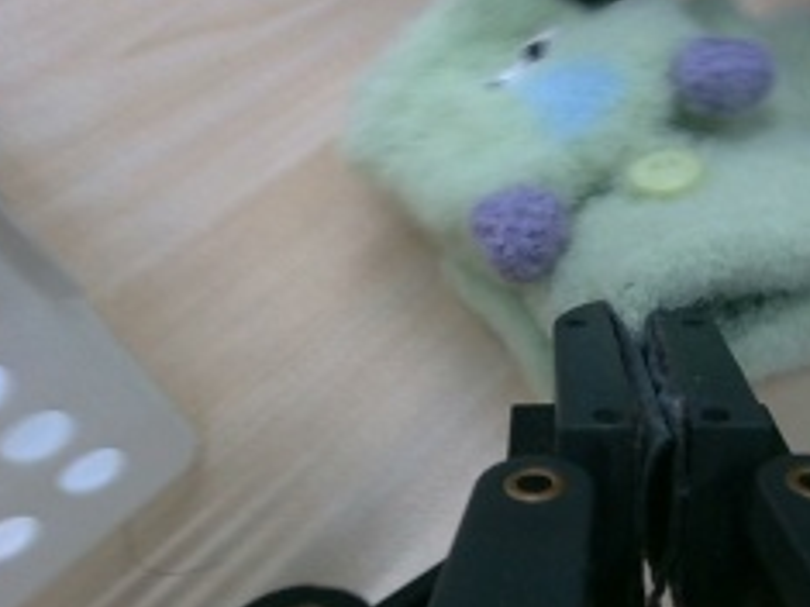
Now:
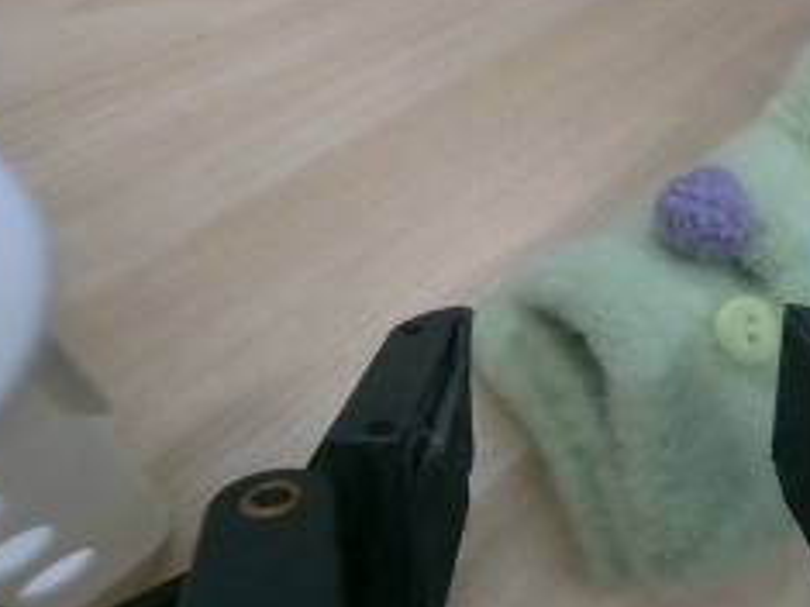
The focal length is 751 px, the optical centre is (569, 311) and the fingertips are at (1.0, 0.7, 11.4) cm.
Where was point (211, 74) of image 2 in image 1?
[232, 89]
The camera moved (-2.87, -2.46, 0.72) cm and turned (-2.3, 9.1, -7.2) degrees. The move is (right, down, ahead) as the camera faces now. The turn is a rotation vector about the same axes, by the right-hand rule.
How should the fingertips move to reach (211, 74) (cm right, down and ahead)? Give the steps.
Same point in image 1: (232, 89)
Lens distortion: small
Without the rotation = (232, 89) rotated by (2.3, -9.1, 7.2) degrees = (107, -18)
Disparity in x = 107 - 211 = -104 px
Pixels from centre = 107 - 569 = -462 px
Depth = (focal length * move right - pixels from centre * move ahead) / disparity = (751 * (-2.87) - (-462) * 0.72) / (-104) = (-2155.37 - (-332.64)) / (-104) = -1822.73 / (-104) = 17.5 cm
Right of the camera = (x - centre x) * depth / focal length = (211 - 569) * 17.5 / 751 = -8.3 cm
Down from the camera = (y - centre y) * depth / focal length = (74 - 311) * 17.5 / 751 = -5.5 cm
From the fingertips = (right, down, depth) - fingertips = (-8.3, -5.5, 17.5) - (1.0, 0.7, 11.4) = (-9.3, -6.2, 6.1) cm
If I closed now, would that point be between the fingertips? no
